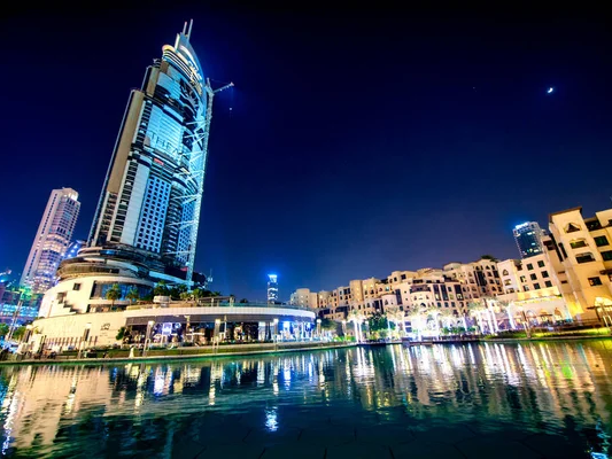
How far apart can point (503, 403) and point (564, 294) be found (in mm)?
70587

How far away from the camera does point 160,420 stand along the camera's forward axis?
793cm

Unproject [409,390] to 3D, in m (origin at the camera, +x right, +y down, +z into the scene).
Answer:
(3.77, 5.93, 10.27)

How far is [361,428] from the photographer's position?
6.41m

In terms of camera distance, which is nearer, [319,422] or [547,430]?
[547,430]

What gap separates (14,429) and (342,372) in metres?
14.6

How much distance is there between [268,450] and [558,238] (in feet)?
241

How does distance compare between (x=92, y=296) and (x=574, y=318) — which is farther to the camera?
(x=92, y=296)

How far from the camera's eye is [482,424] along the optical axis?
6.18 m

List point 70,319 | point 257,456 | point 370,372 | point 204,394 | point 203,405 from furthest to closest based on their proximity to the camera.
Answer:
point 70,319, point 370,372, point 204,394, point 203,405, point 257,456

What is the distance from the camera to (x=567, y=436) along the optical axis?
16.9 feet

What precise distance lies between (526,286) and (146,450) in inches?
3444

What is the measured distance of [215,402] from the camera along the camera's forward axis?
1023 cm

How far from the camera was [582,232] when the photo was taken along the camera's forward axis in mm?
51625

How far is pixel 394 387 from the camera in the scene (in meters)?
11.2

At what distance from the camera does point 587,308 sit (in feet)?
157

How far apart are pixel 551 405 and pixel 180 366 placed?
2938cm

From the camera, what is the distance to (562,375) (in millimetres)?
11462

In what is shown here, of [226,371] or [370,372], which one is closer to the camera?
[370,372]

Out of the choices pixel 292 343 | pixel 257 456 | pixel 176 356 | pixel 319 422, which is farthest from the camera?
pixel 292 343

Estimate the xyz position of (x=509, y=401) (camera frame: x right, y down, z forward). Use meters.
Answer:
(5.78, 4.91, 8.00)

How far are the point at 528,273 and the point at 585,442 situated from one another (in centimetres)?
8307

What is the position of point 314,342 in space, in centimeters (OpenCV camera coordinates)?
(155, 2269, 5603)
